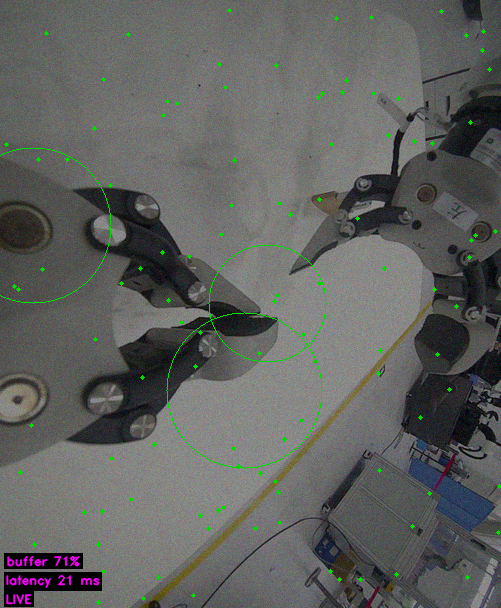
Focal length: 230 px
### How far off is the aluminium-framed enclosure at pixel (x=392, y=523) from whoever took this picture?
The z-distance from the camera to the aluminium-framed enclosure at pixel (x=392, y=523) is 220.5 cm.

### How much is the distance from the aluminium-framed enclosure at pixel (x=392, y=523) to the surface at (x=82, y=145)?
Going straight from the aluminium-framed enclosure at pixel (x=392, y=523) to the surface at (x=82, y=145) covers 344.4 cm.

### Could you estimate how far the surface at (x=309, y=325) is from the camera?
The surface at (x=309, y=325) has a depth from the camera of 32.4 cm.

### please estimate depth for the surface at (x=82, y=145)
Looking through the camera, the surface at (x=82, y=145) is about 13.9 cm away.

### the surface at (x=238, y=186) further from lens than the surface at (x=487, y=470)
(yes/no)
No

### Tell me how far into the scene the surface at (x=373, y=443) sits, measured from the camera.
The surface at (x=373, y=443) has a depth from the camera of 302.1 cm.

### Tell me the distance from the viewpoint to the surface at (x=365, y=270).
The surface at (x=365, y=270) sits 38.7 cm from the camera.

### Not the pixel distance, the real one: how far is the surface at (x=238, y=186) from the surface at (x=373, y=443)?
The straight-line distance between the surface at (x=238, y=186) and the surface at (x=373, y=443) is 374.0 cm.

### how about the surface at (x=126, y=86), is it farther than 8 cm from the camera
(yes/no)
Yes

